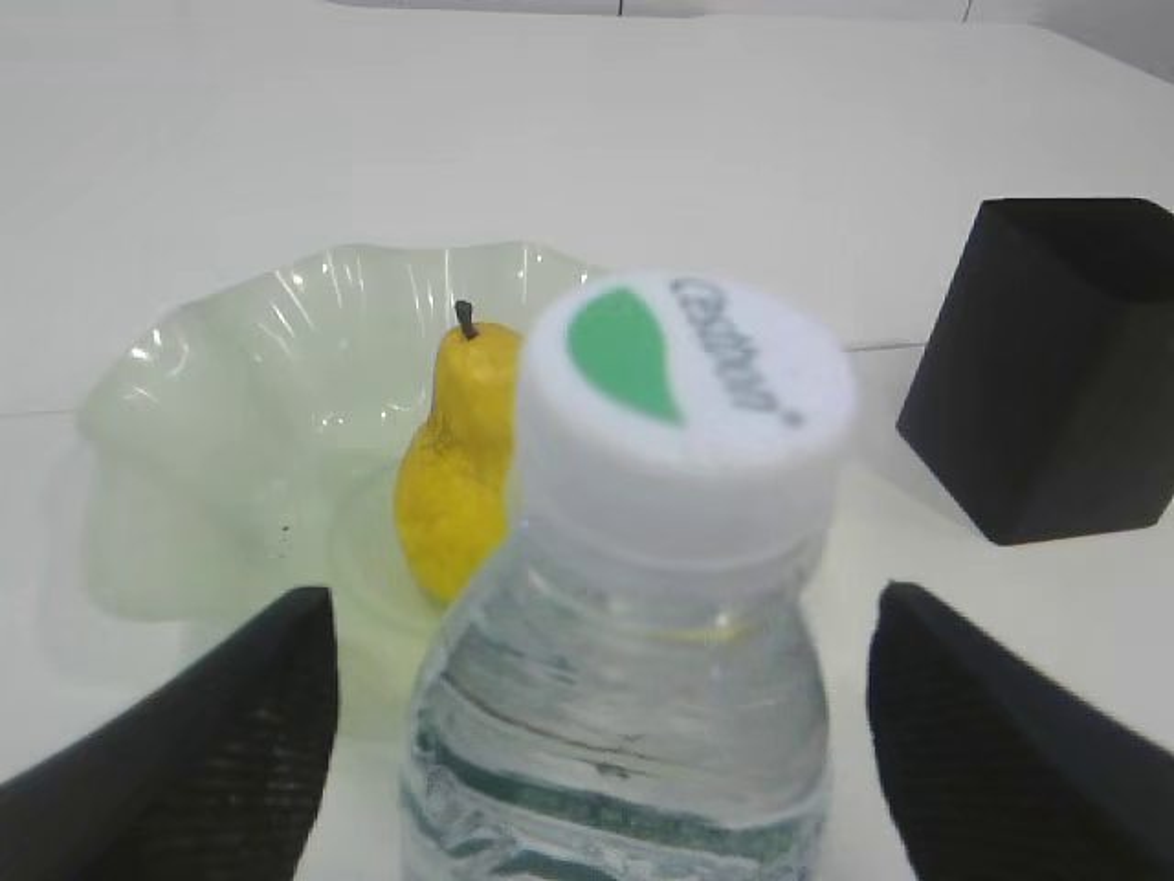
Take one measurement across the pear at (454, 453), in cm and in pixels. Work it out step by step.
Actual span ≈ 9.1 cm
Opposite edges: (441, 602), (469, 303)
Apparent span = √((469 − 441)² + (602 − 303)²) = 300 px
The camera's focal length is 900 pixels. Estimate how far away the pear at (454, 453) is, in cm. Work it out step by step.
Distance from the camera = focal length × actual span ÷ apparent span = 900 × 9.1 ÷ 300 = 27.3 cm
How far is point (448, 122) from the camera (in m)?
0.620
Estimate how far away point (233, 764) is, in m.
0.088
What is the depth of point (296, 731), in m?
0.102
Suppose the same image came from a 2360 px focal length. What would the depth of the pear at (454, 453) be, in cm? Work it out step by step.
Distance from the camera = focal length × actual span ÷ apparent span = 2360 × 9.1 ÷ 300 = 71.6 cm
